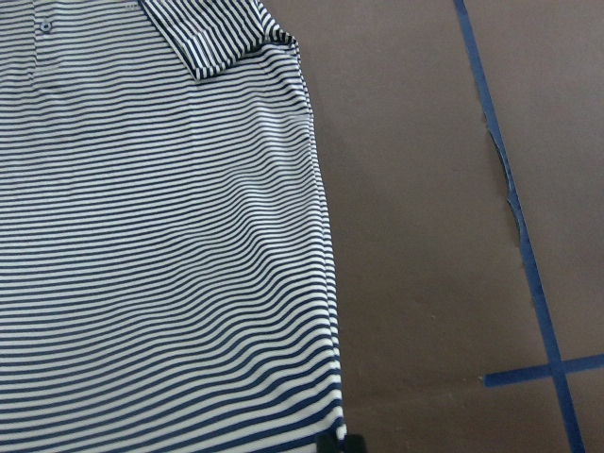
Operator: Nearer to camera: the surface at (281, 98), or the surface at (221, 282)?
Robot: the surface at (221, 282)
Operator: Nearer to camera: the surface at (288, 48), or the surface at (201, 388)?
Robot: the surface at (201, 388)
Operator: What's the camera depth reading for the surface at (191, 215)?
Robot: about 35cm
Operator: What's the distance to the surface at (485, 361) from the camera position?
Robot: about 34cm
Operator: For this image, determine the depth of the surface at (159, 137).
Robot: about 37cm
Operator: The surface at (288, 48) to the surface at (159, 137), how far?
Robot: about 13cm
